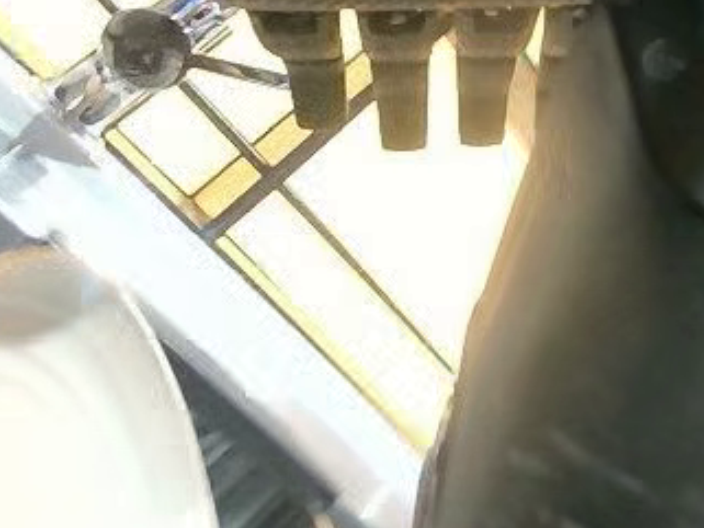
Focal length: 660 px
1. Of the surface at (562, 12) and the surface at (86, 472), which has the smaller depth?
surface at (562, 12)
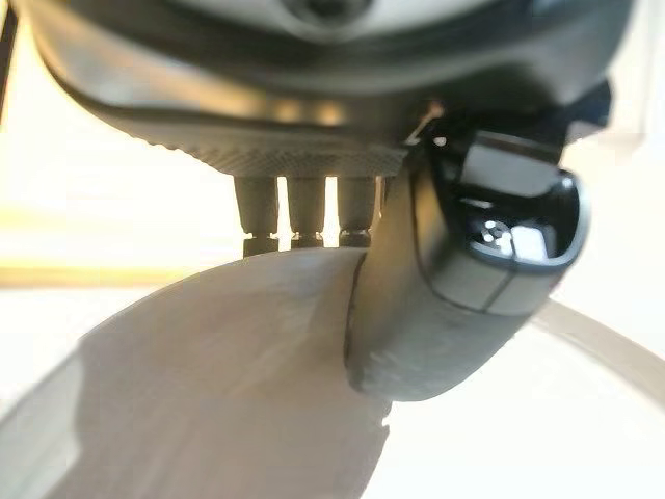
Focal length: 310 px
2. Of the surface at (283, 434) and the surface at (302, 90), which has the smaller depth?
surface at (302, 90)
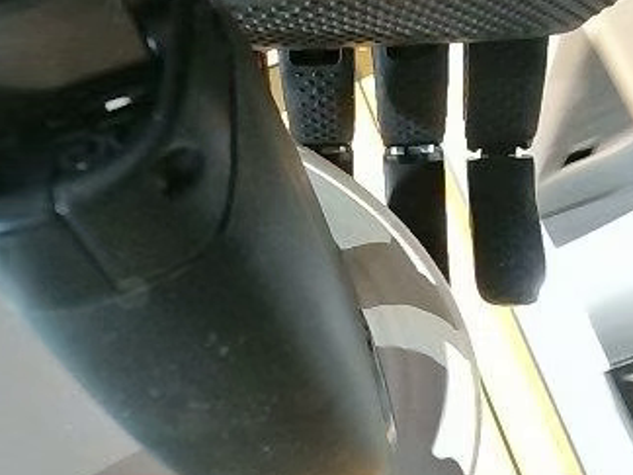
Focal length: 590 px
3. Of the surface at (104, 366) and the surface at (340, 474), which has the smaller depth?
surface at (104, 366)
